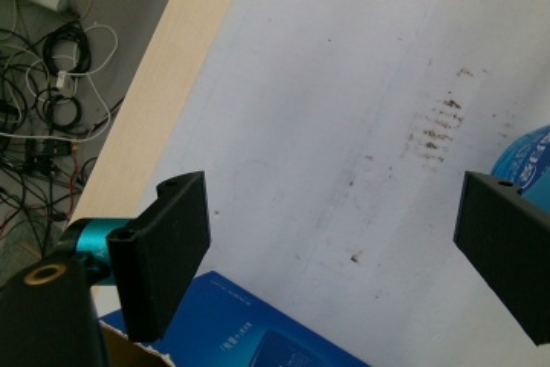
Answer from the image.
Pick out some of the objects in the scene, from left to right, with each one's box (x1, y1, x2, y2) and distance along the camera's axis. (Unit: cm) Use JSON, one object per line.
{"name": "black cable", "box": [41, 21, 92, 75], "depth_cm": 120.1}
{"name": "black cable", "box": [43, 95, 82, 133], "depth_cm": 120.1}
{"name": "blue box", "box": [102, 272, 367, 367], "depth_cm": 27.3}

